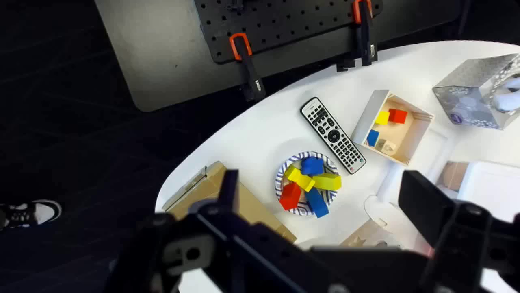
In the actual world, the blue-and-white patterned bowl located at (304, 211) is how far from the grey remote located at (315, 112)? The blue-and-white patterned bowl located at (304, 211) and the grey remote located at (315, 112) sit about 22.8 centimeters from each other.
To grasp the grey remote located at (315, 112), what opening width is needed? The width of the grey remote located at (315, 112) is 4.9 centimeters.
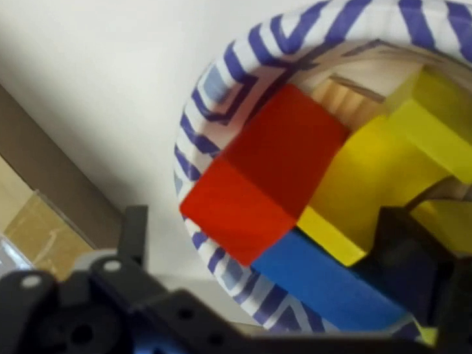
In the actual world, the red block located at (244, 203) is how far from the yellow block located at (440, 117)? The red block located at (244, 203) and the yellow block located at (440, 117) sit about 6.1 centimeters from each other.
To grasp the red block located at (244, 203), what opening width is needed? The width of the red block located at (244, 203) is 3.1 centimeters.
